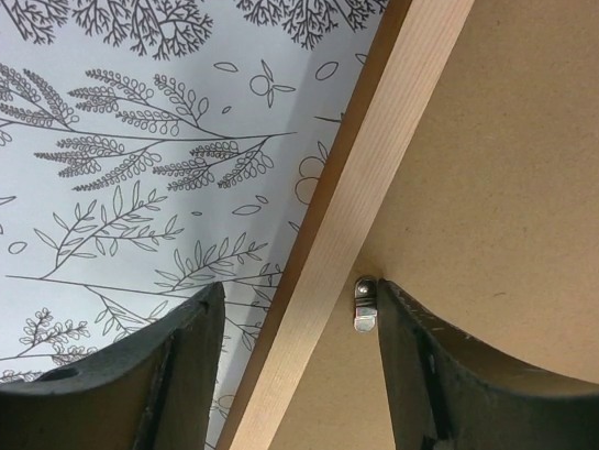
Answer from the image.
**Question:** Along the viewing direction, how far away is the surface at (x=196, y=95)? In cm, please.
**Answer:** 12.7 cm or so.

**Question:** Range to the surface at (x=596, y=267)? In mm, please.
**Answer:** Estimated at 158 mm.

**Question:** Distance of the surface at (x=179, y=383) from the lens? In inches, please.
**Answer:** Somewhere near 3.8 in.

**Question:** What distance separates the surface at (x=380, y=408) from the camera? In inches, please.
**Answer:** Roughly 7.0 in from the viewpoint.

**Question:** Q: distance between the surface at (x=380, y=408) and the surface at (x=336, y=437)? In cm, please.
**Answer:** It comes to 2.3 cm.

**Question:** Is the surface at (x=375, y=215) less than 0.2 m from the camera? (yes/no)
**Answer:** Yes

